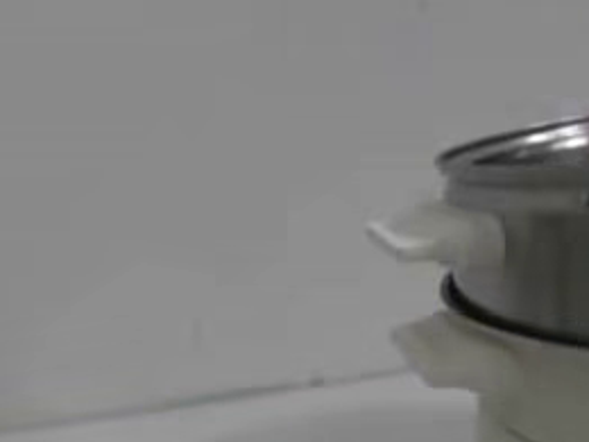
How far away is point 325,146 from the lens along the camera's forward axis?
0.699m

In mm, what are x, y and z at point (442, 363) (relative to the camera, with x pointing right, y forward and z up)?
(68, 366, -68)

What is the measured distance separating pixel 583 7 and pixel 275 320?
36.7 centimetres

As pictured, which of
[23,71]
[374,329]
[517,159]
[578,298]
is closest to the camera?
[578,298]

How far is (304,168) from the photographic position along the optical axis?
2.298ft

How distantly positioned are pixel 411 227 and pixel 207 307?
37.0 cm

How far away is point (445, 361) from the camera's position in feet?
1.204

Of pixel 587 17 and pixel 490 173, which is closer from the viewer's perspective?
pixel 490 173

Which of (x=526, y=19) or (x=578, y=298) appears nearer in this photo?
(x=578, y=298)

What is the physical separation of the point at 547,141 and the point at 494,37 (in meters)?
0.223

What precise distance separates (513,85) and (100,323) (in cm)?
42.4

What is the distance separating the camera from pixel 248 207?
70.0 centimetres

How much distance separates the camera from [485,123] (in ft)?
2.315

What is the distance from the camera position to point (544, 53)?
0.702 m

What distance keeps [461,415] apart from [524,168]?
1.142ft

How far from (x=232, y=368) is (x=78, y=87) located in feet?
0.988

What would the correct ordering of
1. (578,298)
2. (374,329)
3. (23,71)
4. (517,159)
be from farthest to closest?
1. (374,329)
2. (23,71)
3. (517,159)
4. (578,298)

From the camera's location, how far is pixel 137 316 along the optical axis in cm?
70.5

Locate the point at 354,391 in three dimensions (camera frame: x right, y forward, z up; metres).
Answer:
(0.053, 0.697, -0.156)

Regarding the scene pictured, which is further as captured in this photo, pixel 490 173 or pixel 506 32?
pixel 506 32

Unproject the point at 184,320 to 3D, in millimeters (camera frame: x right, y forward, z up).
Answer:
(-106, 710, -95)

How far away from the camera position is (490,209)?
350 mm

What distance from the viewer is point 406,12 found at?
2.261 ft
